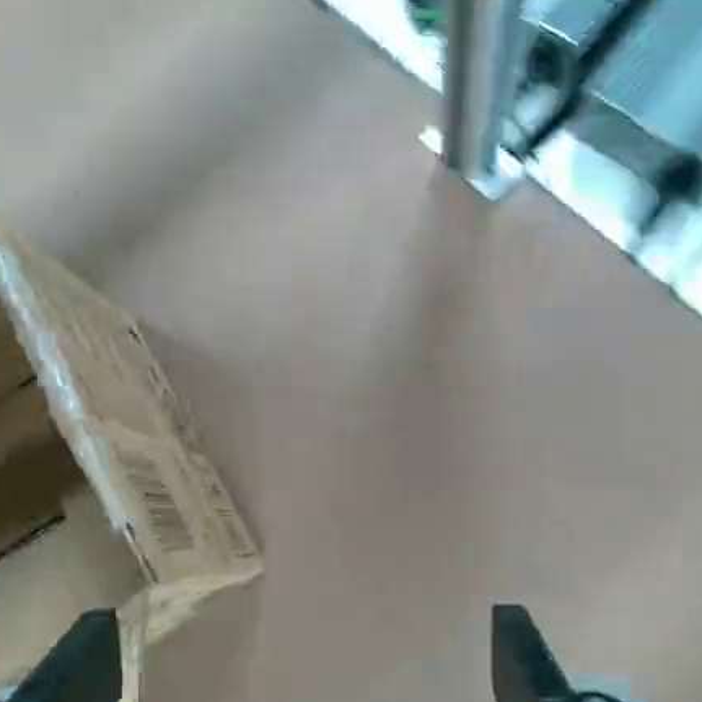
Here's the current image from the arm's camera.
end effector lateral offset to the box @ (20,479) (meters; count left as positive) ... 0.251
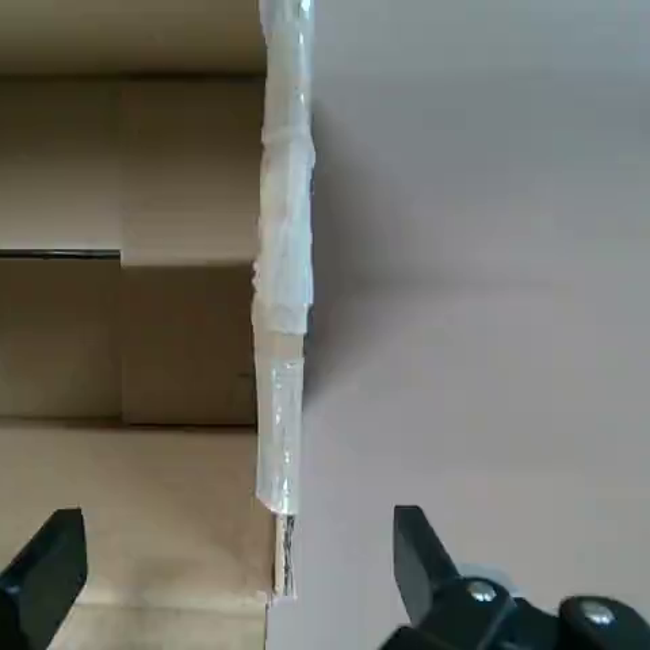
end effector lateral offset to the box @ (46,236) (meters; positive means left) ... 0.142
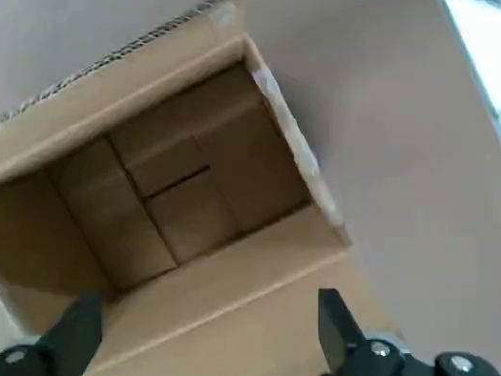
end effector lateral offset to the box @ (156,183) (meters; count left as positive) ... 0.106
